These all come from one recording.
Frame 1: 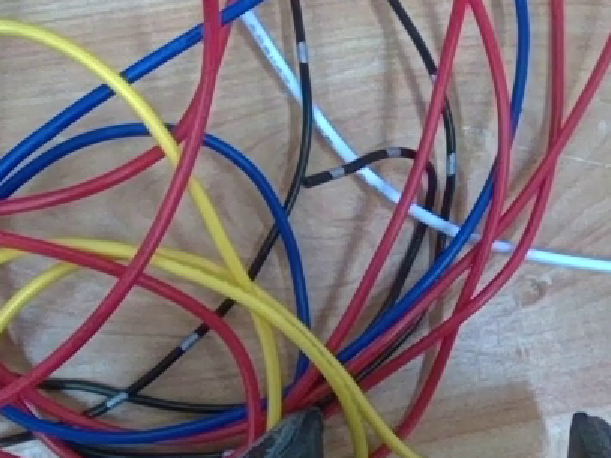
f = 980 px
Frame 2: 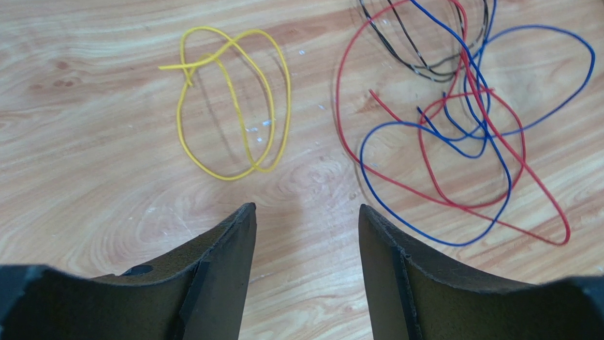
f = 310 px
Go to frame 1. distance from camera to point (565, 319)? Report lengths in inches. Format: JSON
{"estimate_in": 6.2}
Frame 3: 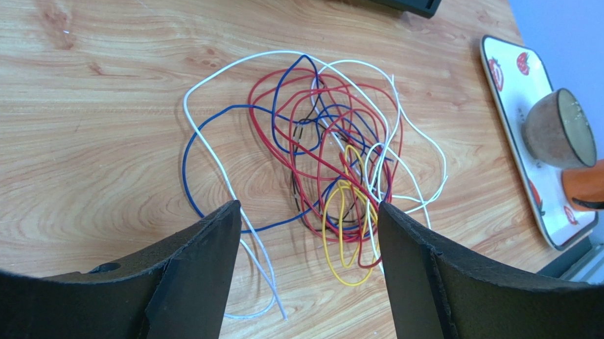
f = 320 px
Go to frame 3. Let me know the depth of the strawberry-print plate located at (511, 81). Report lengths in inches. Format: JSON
{"estimate_in": 21.6}
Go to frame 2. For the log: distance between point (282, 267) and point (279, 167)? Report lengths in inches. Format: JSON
{"estimate_in": 2.6}
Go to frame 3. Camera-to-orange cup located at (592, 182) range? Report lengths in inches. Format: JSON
{"estimate_in": 20.2}
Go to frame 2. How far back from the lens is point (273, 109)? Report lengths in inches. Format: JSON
{"estimate_in": 8.3}
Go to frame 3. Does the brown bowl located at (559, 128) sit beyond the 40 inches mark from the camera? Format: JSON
{"estimate": false}
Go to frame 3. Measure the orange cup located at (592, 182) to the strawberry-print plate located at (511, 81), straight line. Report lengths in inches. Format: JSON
{"estimate_in": 8.5}
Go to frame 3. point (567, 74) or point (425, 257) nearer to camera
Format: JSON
{"estimate": "point (425, 257)"}
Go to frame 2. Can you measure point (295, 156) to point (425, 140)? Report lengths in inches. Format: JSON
{"estimate_in": 3.9}
